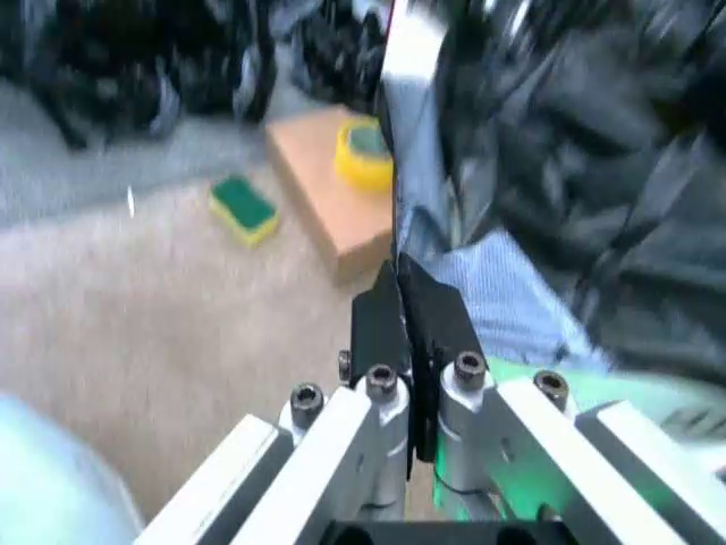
Prompt: How far from the spot at (387,224) is the spot at (319,61) (millimetres)? No need to be exact.
Response: 444

Prompt: dist the spot at (338,93) to the spot at (51,416) (millimetres)? No need to be exact.
Response: 726

Prompt: Report the depth value at the spot at (51,416). Give it in millimetres. No need to be exact.
Response: 429

Prompt: Give me the depth of the spot at (20,26). Give it in millimetres. No need to be exact.
Response: 594

Prompt: 2000 millimeters — is the spot at (319,61) closer than that to the camera?
Response: Yes

Prompt: Find which of the spot at (338,93) and the spot at (387,224) lies farther from the camera.
Response: spot at (338,93)

